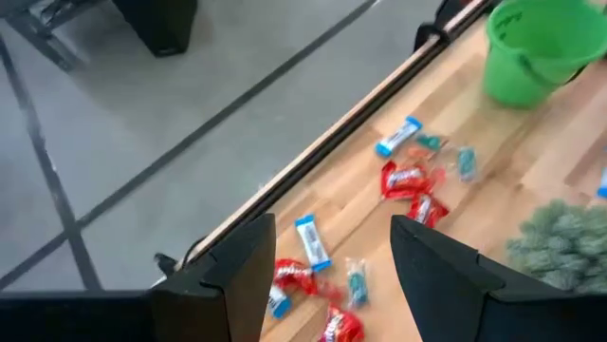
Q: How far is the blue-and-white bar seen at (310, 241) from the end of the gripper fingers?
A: 40.0 cm
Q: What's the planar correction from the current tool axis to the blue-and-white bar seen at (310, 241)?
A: left: 0.4 cm / down: 21.8 cm
